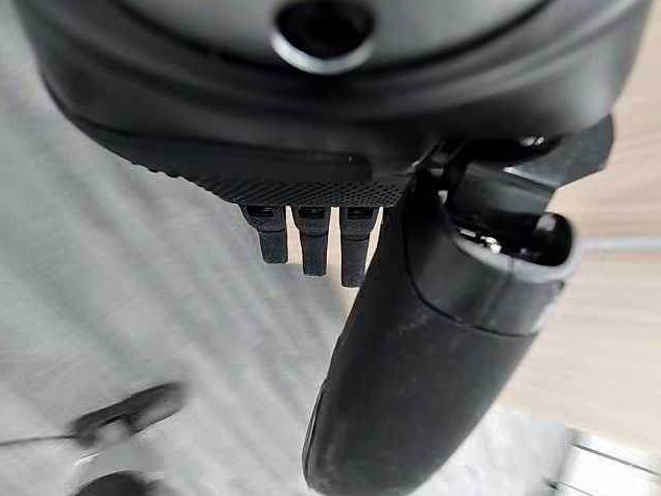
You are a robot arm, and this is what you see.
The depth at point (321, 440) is 9.2 centimetres.
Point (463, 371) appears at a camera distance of 6.6 centimetres.
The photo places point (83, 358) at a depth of 55.1 centimetres.
